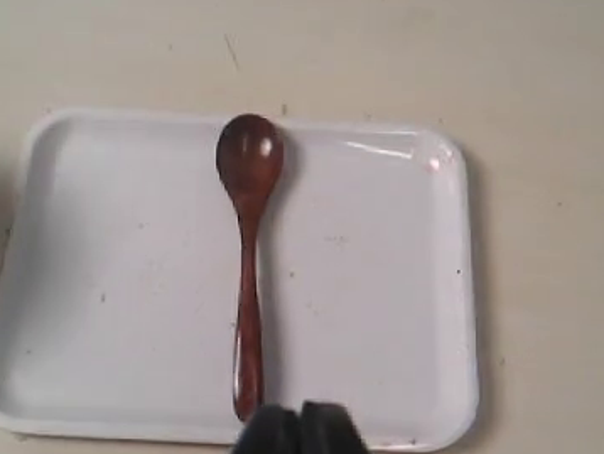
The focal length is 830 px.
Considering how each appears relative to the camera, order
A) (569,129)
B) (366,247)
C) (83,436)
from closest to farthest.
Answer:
1. (83,436)
2. (366,247)
3. (569,129)

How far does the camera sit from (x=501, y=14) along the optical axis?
55.0 cm

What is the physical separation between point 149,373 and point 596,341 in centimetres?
23.8

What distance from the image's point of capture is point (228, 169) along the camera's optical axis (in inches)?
18.85

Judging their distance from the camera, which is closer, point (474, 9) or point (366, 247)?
point (366, 247)

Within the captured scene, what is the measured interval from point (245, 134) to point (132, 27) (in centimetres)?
11.8

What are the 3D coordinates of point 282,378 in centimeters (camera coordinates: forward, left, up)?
(43.1, 1.0, -7.9)

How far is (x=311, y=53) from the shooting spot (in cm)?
53.1

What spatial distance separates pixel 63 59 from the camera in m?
0.524

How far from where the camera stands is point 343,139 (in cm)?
49.8

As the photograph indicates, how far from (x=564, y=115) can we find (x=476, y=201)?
85 millimetres

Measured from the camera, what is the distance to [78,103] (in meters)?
0.509

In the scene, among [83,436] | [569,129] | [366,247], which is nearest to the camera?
[83,436]

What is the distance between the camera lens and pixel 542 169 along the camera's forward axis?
0.496 m

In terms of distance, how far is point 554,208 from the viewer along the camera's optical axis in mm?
484

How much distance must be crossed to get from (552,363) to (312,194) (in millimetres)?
161

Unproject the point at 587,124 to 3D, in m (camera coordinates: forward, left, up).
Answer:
(0.512, -0.175, 0.063)

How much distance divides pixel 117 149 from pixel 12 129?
0.064 meters

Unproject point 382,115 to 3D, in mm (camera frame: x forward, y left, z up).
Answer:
(511, -49, 68)

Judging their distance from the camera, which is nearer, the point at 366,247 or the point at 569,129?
the point at 366,247

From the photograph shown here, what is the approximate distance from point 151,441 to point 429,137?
235 mm

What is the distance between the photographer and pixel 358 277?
458 millimetres
